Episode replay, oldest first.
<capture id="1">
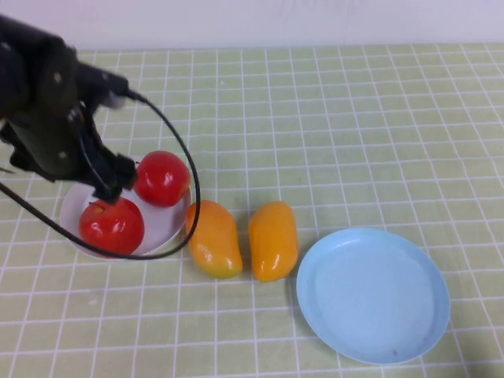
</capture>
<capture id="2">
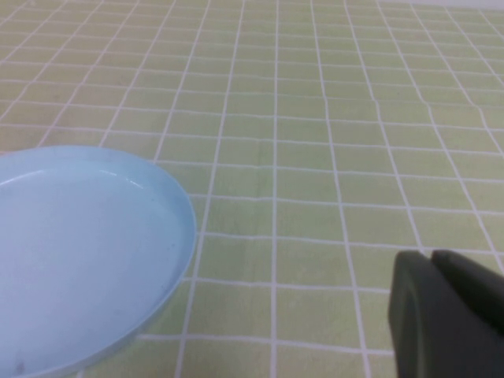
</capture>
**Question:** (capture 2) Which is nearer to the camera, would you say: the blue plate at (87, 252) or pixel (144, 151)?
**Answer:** blue plate at (87, 252)

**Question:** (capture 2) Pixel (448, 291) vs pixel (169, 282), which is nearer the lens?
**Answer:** pixel (448, 291)

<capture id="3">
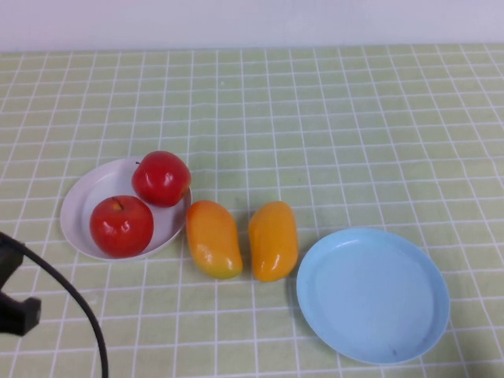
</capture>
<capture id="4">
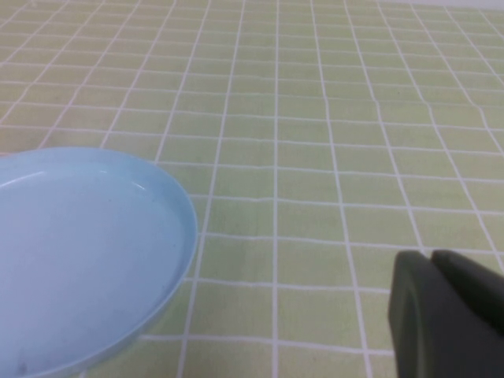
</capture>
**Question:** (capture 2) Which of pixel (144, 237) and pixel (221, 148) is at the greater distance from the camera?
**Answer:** pixel (221, 148)

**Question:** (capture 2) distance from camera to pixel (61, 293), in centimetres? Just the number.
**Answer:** 29.2

